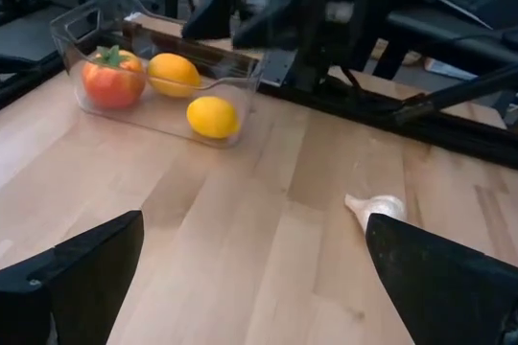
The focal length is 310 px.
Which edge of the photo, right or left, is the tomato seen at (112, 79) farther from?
right
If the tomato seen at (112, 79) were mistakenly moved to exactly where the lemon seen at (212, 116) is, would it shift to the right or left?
right
